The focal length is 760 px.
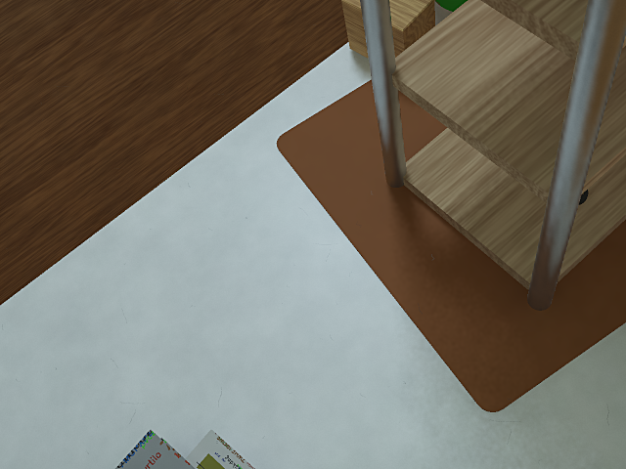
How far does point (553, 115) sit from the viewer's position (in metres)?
0.56

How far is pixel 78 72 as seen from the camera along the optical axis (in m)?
0.93

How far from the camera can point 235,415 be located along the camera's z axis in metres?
0.66

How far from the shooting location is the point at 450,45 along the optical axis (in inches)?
23.79

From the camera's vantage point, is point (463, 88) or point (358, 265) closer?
point (463, 88)

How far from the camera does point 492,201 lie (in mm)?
701

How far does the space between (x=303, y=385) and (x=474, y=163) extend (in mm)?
265

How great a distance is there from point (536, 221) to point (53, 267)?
0.47m

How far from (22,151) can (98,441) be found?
0.44m

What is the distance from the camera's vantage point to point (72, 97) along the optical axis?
0.95 meters

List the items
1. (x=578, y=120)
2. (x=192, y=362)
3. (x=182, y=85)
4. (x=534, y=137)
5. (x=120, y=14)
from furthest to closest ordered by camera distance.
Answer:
(x=182, y=85) > (x=120, y=14) > (x=192, y=362) > (x=534, y=137) > (x=578, y=120)

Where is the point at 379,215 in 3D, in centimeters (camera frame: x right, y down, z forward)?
(6.4, -1.8, 73.0)

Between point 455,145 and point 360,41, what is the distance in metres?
0.17

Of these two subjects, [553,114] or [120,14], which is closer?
[553,114]

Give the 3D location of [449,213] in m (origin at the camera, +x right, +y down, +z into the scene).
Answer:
(0.126, -0.020, 0.703)

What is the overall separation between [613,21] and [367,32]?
0.766 feet

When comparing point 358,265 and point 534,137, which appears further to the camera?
point 358,265

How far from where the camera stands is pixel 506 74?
1.908 ft

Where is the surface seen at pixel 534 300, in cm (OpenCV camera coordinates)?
(18.9, 5.6, 64.6)

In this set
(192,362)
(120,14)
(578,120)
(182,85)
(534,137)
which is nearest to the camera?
(578,120)

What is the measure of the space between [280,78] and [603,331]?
70.7 cm

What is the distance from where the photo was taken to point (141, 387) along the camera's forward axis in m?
0.69

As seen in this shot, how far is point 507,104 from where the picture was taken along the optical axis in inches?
22.38
